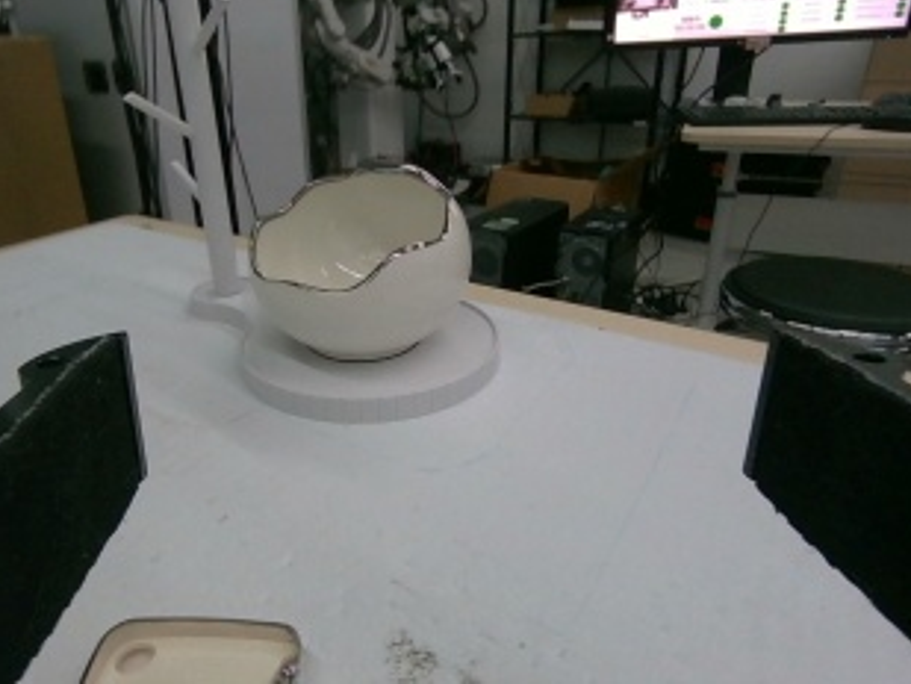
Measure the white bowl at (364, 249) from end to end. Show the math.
Physical size ≈ 12.5 cm
Edges: (252, 285), (470, 248)
Size in pixels = √((470 - 252)² + (285 - 248)²) = 221 px
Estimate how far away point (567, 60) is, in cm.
299.6
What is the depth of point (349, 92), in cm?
293.5
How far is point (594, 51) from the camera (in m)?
2.92
